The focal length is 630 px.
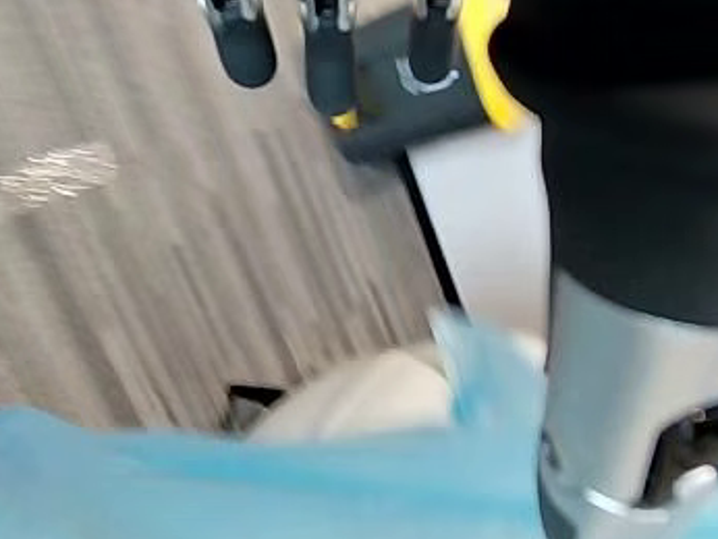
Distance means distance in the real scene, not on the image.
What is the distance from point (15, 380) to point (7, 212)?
20.0cm

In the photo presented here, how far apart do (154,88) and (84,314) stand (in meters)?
0.41

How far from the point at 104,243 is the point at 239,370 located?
0.33m

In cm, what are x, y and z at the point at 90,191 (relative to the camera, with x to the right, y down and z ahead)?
(-37.1, -11.1, 89.7)

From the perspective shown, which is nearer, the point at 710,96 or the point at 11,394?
the point at 710,96

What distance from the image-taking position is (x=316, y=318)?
4.481 feet

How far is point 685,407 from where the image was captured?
0.218ft

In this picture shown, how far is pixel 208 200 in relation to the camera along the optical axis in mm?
1118

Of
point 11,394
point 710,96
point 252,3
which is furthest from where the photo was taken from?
point 11,394

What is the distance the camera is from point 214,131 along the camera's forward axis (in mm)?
1171

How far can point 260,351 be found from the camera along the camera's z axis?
3.872 feet

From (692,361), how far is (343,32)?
129mm

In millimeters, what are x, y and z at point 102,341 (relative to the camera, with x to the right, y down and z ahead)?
(-340, 93, 880)

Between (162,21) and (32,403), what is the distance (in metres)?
0.67

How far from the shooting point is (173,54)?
3.620 feet

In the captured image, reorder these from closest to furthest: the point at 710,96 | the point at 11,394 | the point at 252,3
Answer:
the point at 710,96 < the point at 252,3 < the point at 11,394

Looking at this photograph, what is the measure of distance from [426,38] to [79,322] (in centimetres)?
79.9

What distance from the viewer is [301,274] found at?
1346 millimetres

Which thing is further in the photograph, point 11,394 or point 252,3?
point 11,394

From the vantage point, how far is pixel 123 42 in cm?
100.3

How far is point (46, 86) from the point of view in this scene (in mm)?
865

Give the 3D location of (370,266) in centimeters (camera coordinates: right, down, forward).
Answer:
(3.4, -1.1, 163.4)

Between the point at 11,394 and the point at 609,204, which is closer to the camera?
the point at 609,204
